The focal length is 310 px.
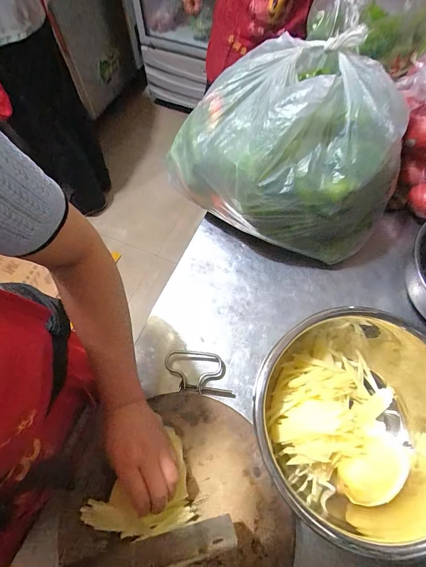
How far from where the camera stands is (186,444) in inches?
16.63

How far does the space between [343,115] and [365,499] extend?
514 millimetres

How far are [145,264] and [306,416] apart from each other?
1.20 m

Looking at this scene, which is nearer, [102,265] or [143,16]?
[102,265]

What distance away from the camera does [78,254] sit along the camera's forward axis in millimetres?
343

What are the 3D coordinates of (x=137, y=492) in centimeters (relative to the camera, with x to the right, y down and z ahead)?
(-8.3, 23.3, 34.3)

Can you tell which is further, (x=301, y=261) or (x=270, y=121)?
(x=301, y=261)

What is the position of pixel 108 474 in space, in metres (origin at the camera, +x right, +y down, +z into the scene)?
(-0.139, 0.254, 0.410)

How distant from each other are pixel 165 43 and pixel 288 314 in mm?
1675

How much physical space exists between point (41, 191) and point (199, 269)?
0.35m

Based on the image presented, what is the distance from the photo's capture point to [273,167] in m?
0.44

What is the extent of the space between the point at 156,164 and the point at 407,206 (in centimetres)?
138.2

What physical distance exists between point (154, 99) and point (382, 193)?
1.79m

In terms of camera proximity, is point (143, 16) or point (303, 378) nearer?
point (303, 378)

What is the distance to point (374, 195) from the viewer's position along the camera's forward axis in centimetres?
48.6

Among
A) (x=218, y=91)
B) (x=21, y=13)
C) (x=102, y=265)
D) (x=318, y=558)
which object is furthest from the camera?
(x=21, y=13)

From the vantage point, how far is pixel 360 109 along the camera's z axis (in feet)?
1.41

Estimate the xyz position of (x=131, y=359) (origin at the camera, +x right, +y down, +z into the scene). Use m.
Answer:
(-0.103, 0.096, 0.387)

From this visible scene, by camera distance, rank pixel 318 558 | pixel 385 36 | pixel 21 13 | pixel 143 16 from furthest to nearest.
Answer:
pixel 143 16, pixel 21 13, pixel 385 36, pixel 318 558

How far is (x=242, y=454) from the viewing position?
41.7 centimetres

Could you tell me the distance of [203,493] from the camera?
39.8cm

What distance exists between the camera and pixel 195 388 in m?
0.48

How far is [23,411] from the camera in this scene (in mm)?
269
